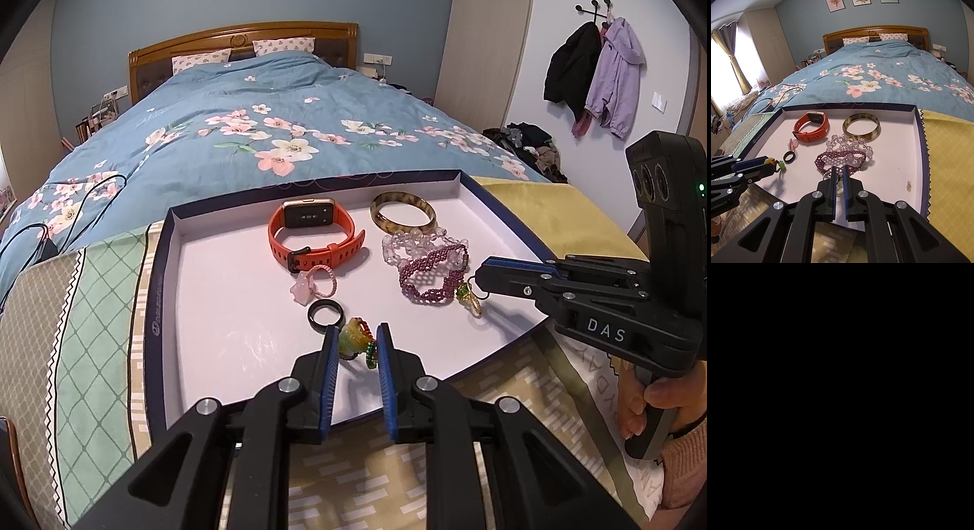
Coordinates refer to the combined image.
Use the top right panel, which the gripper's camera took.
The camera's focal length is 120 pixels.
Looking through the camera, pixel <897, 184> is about 125 millimetres away.
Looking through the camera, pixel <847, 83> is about 499 millimetres away.
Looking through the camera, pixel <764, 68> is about 1830 millimetres away.
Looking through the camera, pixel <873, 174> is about 143 millimetres away.
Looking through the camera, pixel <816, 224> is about 108 millimetres away.
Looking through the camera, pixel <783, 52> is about 2100 millimetres away.
